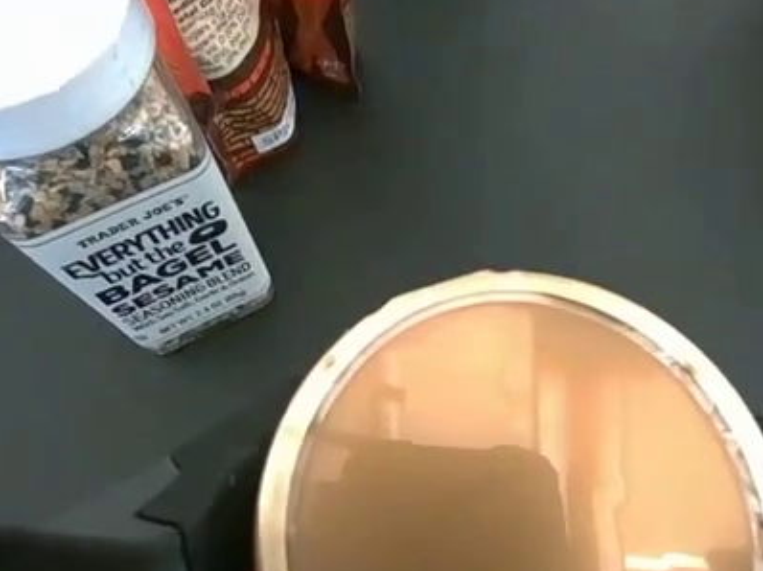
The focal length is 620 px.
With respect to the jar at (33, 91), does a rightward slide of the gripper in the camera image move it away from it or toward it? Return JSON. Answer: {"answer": "away from it"}
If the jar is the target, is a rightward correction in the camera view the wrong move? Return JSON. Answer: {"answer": "yes"}
